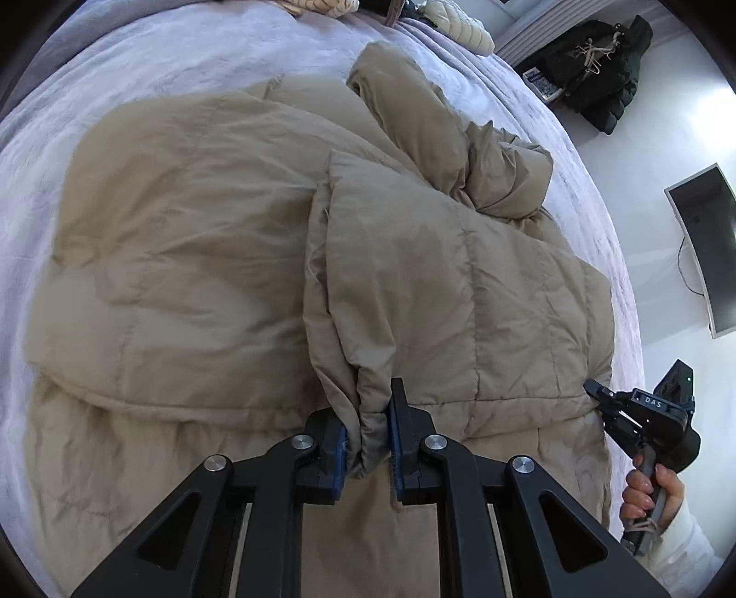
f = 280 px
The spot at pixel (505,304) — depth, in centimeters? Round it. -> 16 cm
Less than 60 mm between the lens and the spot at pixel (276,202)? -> no
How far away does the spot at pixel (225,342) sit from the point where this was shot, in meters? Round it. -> 0.11 m
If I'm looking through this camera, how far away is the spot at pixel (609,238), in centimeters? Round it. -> 55 cm
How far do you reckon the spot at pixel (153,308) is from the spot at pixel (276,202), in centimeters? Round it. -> 7 cm
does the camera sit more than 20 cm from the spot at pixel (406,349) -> no
